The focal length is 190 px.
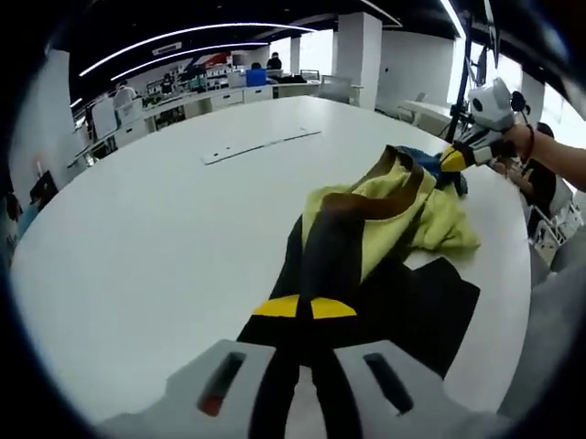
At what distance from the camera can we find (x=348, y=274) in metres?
0.128

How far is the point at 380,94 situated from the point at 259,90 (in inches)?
146.15

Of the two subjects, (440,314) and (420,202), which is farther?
(420,202)

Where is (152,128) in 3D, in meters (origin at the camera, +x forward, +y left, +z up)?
(1.568, 1.730, 1.013)

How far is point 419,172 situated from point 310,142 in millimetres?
270

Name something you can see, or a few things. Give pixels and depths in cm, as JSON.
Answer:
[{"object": "white table", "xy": [137, 238], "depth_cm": 18.8}, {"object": "garment", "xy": [385, 229], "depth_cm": 14.6}]

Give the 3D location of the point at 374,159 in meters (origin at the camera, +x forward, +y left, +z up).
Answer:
(0.346, -0.142, 0.109)

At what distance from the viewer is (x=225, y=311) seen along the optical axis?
13.7cm

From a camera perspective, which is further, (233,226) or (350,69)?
(350,69)

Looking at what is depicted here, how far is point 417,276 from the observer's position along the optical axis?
0.490 ft

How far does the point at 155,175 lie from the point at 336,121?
20.56 inches

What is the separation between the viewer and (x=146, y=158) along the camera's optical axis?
0.391m

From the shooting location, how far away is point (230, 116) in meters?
0.628

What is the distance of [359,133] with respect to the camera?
46.2cm

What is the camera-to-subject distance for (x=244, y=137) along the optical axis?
0.426 m

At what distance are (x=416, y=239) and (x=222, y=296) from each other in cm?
19.8

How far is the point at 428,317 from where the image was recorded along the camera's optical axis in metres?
0.118

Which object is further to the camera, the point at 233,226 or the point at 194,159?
the point at 194,159
